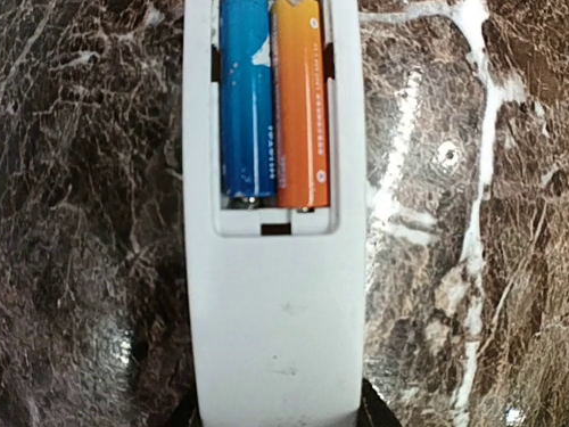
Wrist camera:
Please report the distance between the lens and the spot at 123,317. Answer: Somewhere near 9.3 cm.
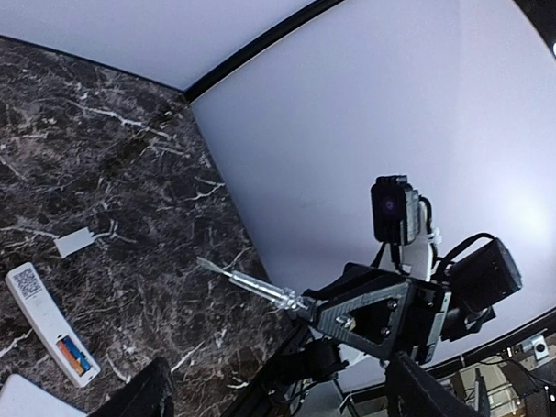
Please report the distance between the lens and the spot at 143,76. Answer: Somewhere near 70.5 cm.
